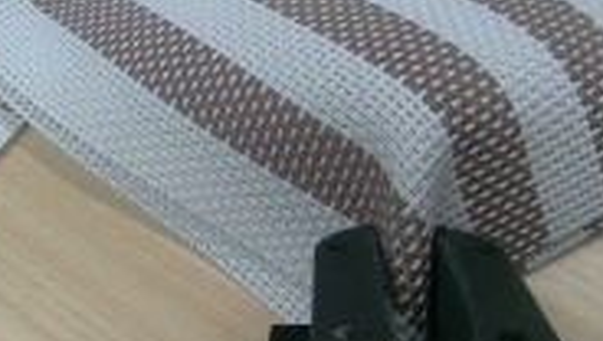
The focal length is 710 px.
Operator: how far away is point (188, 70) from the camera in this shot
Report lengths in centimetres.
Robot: approx. 11.0 cm
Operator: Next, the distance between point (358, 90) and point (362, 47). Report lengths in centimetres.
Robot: approx. 0.7 cm
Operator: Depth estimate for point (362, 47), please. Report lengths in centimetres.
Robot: approx. 10.1 cm
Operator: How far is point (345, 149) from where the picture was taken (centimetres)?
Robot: approx. 9.9 cm
